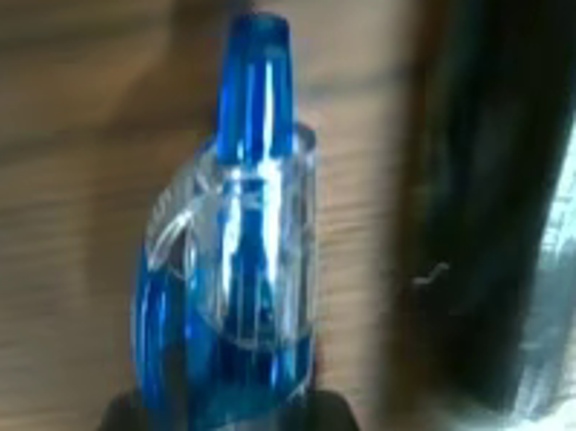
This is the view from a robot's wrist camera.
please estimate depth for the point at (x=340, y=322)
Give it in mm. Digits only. 95
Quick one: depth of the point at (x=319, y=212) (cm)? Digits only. 8.8
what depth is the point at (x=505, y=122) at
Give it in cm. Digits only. 7.3
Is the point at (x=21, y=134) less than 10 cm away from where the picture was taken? Yes
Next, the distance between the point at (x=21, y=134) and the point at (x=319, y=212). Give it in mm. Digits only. 28
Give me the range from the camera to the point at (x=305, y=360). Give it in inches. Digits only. 3.5
